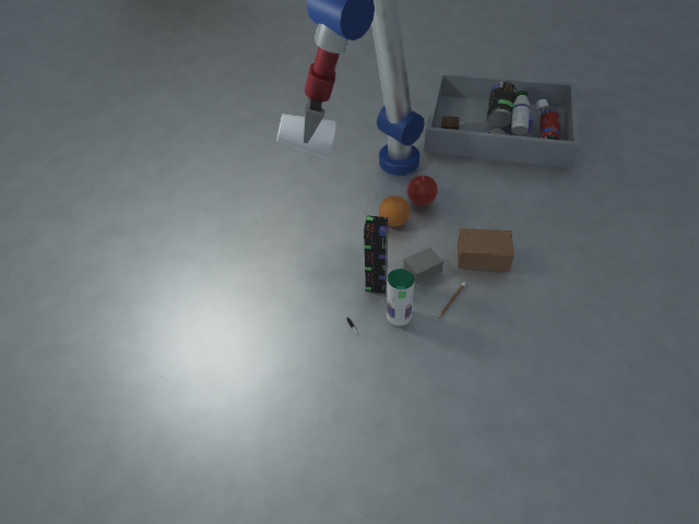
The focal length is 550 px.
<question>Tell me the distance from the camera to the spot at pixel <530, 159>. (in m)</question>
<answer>about 1.49 meters</answer>
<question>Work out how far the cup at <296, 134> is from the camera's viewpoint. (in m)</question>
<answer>about 1.17 meters</answer>
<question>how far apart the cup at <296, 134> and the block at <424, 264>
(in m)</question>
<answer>about 0.40 meters</answer>
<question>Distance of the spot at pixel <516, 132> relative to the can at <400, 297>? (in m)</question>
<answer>about 0.71 meters</answer>
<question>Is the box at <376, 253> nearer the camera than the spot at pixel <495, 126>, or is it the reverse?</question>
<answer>the box at <376, 253></answer>
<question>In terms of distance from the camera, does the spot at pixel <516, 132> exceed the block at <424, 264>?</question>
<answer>yep</answer>
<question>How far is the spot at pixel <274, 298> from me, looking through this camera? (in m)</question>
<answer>about 1.23 meters</answer>
